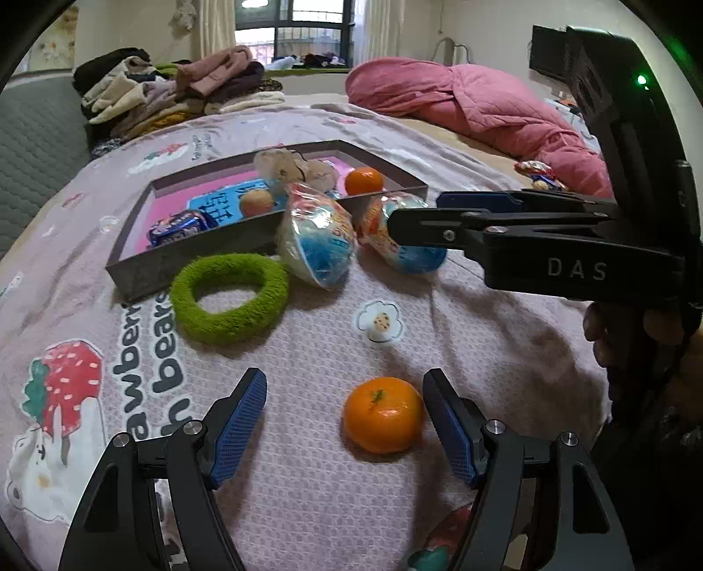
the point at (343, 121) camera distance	0.584 metres
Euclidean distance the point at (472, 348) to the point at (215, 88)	1.314 metres
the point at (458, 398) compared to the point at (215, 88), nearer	The point at (458, 398)
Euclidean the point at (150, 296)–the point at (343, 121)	0.628 metres
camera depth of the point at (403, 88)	0.684 metres
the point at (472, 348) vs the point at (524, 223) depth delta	0.073 metres
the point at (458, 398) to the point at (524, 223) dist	0.071 metres
